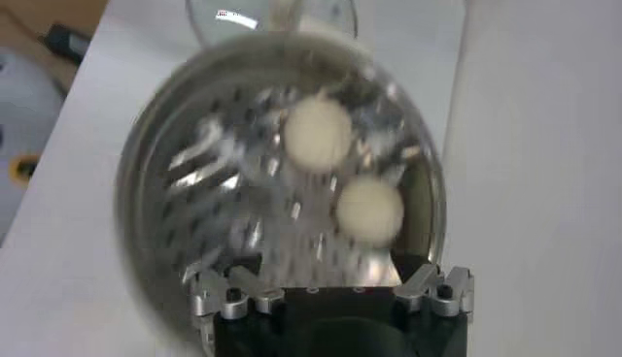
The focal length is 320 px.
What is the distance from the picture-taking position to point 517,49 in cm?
54.5

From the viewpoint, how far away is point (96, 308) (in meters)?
0.393

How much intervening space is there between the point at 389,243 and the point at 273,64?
0.753ft

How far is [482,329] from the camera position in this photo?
1.464 feet

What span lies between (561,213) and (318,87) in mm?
348

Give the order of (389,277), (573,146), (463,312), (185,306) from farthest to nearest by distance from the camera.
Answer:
1. (573,146)
2. (389,277)
3. (185,306)
4. (463,312)

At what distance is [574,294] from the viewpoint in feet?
1.204

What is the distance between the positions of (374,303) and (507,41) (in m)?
0.610

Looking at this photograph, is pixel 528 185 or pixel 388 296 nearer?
pixel 388 296

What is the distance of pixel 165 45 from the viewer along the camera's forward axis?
0.461m

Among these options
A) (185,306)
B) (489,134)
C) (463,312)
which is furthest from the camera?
(489,134)

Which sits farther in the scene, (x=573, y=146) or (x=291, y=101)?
(x=573, y=146)

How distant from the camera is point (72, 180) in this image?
0.402 m

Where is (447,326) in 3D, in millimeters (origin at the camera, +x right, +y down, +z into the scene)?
(59, 63, 140)

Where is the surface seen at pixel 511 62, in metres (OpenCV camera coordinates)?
(0.343, -0.211, 0.548)

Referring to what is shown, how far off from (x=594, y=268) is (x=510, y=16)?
463mm

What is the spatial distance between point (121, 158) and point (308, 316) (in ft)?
0.583

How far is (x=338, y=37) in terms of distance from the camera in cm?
32.5

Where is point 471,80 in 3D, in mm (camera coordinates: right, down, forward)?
(310, -205, 623)

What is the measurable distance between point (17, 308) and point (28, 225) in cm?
9.5

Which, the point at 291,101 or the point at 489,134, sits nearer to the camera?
the point at 291,101

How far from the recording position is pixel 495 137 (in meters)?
0.535

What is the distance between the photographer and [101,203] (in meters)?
0.410
